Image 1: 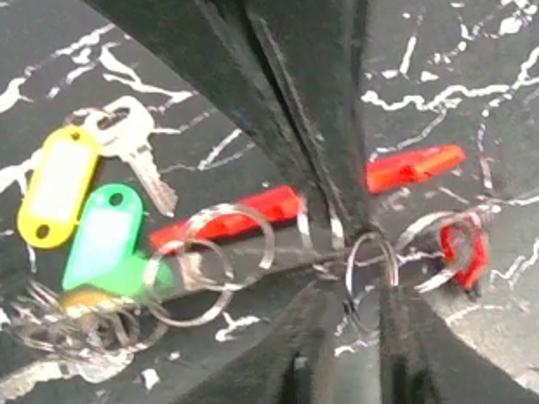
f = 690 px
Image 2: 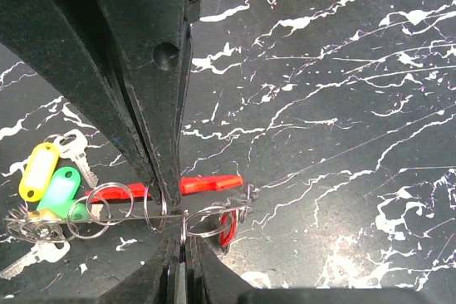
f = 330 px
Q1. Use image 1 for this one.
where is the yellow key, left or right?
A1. Left.

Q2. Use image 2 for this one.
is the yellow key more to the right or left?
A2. Left.

